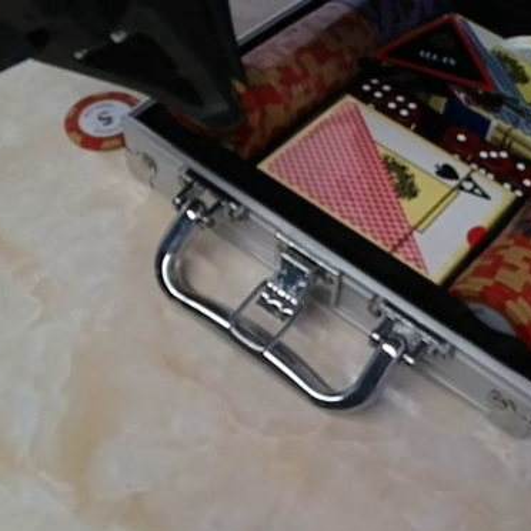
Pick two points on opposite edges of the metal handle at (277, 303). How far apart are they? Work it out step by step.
True size ≈ 3.8 cm
Endpoints: (246, 350), (305, 264)
Size in pixels = √((305 - 246)² + (350 - 264)²) = 104 px
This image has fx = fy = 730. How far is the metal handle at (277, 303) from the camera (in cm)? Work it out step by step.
Depth = focal length · true size / size in pixels = 730 · 3.8 / 104 = 26.7 cm
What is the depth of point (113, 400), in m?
0.260
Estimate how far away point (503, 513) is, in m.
0.253
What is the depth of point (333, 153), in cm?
30.0
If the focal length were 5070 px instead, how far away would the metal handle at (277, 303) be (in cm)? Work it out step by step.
Depth = focal length · true size / size in pixels = 5070 · 3.8 / 104 = 185.2 cm
